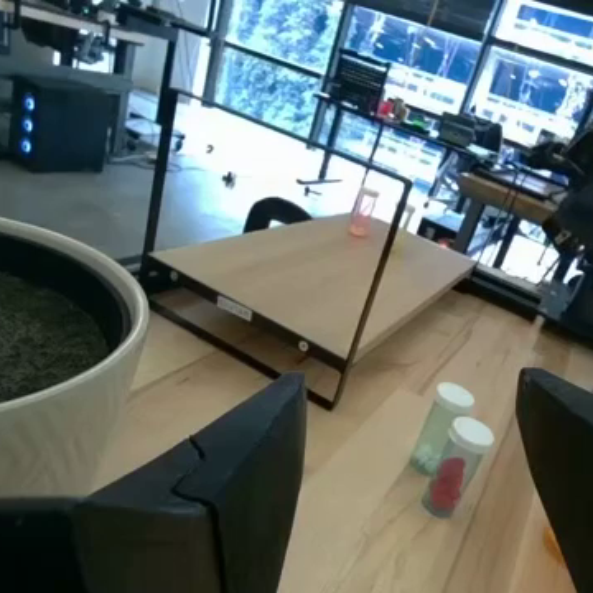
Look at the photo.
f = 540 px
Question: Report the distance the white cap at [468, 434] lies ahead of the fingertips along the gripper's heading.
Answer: ~7.1 in

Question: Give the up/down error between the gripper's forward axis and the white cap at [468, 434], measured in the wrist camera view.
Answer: down 5.1 in

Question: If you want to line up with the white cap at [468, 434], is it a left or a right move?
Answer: right

